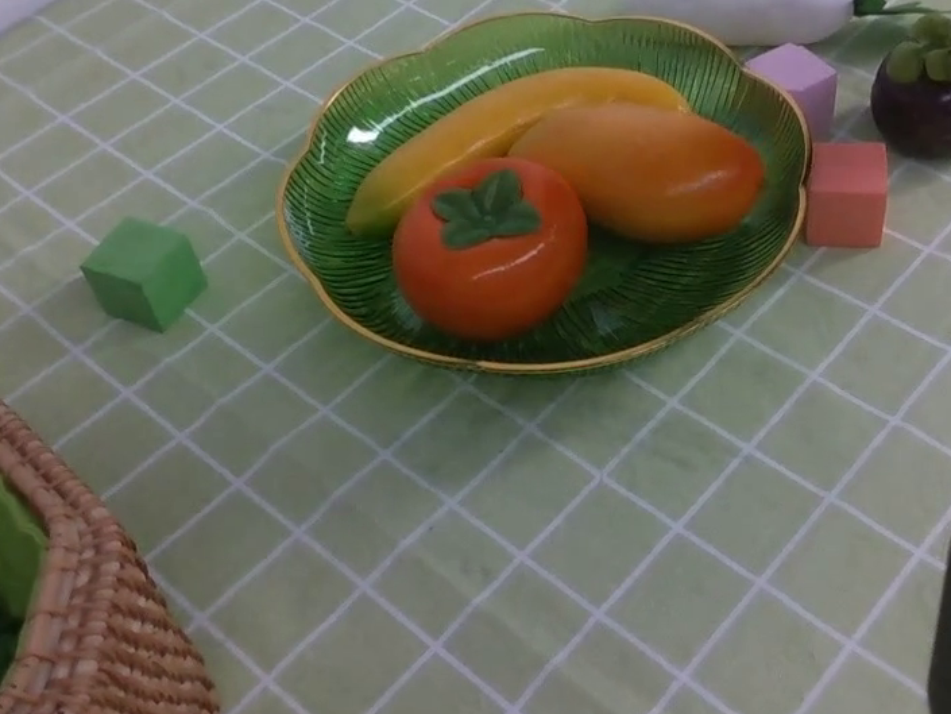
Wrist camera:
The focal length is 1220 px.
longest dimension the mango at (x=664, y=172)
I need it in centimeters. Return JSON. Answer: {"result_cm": 11}
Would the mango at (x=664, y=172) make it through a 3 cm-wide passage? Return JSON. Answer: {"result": false}
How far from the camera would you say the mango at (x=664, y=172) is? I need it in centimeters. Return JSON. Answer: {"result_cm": 52}
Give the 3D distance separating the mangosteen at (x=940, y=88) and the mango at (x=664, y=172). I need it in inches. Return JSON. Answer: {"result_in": 6}
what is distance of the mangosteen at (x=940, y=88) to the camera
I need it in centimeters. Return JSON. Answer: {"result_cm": 56}
